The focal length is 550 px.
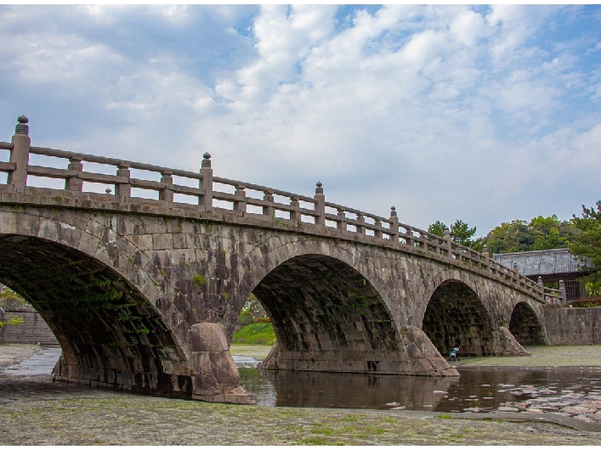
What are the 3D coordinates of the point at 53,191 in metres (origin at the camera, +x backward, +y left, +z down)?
(-11.94, 5.32, -0.72)

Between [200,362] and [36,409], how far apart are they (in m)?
4.03

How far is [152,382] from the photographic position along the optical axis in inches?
573

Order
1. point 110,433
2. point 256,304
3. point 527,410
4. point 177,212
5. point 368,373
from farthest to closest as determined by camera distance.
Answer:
point 256,304
point 368,373
point 177,212
point 527,410
point 110,433

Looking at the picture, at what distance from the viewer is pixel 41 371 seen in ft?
75.8

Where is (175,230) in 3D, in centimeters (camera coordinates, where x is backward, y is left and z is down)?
(-1404, 318, 14)

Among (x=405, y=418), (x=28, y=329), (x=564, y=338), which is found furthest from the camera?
(x=28, y=329)

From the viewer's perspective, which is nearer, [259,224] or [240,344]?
[259,224]

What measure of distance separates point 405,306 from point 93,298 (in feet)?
41.7

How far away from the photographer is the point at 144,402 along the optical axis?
37.3 ft

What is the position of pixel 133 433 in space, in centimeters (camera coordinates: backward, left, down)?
(-769, 233, 290)

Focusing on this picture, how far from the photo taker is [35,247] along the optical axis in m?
12.3

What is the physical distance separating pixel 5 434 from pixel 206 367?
592 centimetres

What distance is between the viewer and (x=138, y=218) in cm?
1333

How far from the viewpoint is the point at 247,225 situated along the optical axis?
15920mm

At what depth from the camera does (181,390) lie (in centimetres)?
1350

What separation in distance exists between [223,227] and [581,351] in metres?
24.8

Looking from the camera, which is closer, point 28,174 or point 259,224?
point 28,174

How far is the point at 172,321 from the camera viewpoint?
43.9 feet

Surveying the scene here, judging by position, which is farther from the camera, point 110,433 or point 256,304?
point 256,304

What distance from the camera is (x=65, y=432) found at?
7.68 m

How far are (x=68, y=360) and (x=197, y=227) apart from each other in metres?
7.32

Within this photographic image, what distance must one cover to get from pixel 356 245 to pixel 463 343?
47.7 feet
